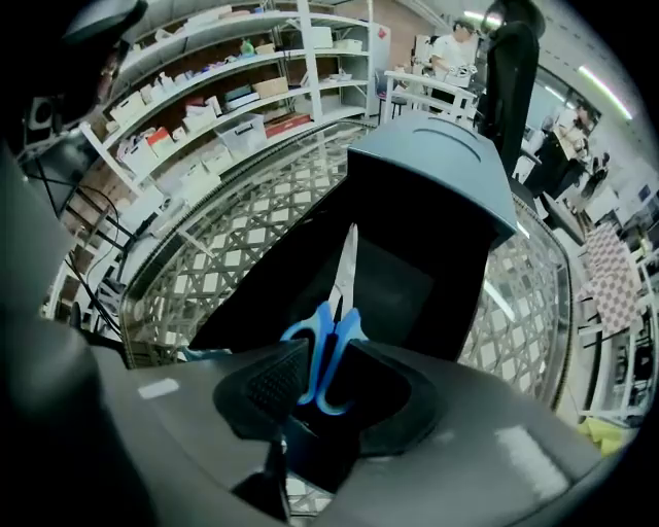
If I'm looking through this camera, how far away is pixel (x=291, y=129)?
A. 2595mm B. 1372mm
B
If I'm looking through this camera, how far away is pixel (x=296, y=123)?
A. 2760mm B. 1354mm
B
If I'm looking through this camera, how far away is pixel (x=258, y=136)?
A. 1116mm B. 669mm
A
